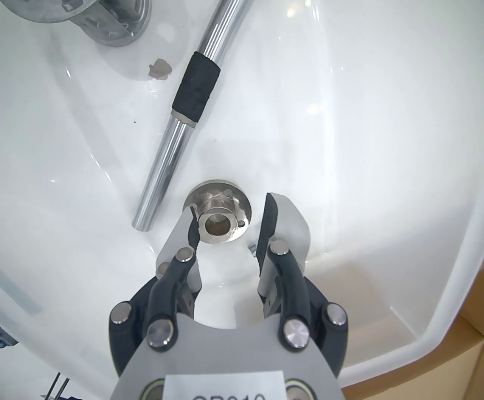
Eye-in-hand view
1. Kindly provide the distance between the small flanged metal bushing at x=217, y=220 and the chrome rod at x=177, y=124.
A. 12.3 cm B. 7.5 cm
B. 7.5 cm
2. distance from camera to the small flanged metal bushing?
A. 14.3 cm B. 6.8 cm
A. 14.3 cm
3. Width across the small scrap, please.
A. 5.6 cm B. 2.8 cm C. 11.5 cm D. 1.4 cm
D. 1.4 cm
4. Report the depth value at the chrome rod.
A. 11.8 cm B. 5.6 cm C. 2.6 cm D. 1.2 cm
A. 11.8 cm
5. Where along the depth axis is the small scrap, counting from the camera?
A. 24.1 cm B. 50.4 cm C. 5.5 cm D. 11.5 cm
D. 11.5 cm
